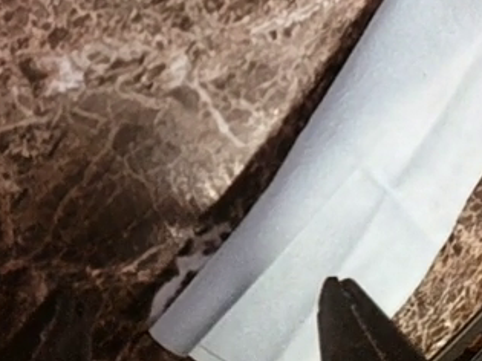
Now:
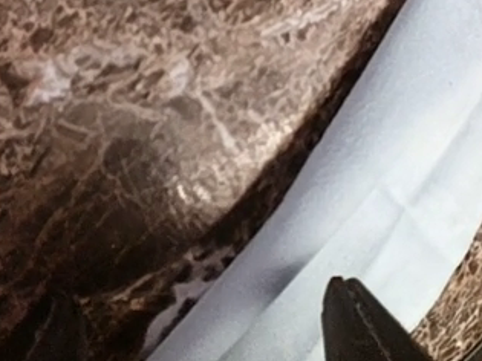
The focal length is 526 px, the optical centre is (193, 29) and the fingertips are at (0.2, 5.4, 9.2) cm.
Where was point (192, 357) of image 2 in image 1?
[193, 325]
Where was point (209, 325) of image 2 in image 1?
[209, 296]
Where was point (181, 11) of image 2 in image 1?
[179, 12]
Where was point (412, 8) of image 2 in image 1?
[388, 7]
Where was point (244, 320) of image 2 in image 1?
[239, 291]
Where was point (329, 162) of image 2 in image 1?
[313, 144]
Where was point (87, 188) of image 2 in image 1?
[99, 169]
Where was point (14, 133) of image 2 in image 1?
[34, 120]
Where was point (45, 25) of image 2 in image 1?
[60, 25]
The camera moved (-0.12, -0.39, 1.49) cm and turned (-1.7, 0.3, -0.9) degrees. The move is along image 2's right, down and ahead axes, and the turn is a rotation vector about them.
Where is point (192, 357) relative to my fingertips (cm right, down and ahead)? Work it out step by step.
In image 1: (193, 325)
Lens distortion: too large to triangulate
Depth ~ 9.4 cm
Right of the camera ~ 0.0 cm
Down from the camera ~ 6.7 cm
Offset = (right, down, depth) - fingertips = (0.0, 6.7, 9.4) - (0.2, 5.4, 9.2) = (-0.2, 1.3, 0.2) cm
Between the fingers? maybe
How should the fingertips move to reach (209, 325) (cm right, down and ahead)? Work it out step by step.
In image 1: (209, 296)
Lens distortion: too large to triangulate
Depth ~ 9.8 cm
Right of the camera ~ 0.3 cm
Down from the camera ~ 6.1 cm
Offset = (right, down, depth) - fingertips = (0.3, 6.1, 9.8) - (0.2, 5.4, 9.2) = (0.1, 0.7, 0.6) cm
Between the fingers? yes
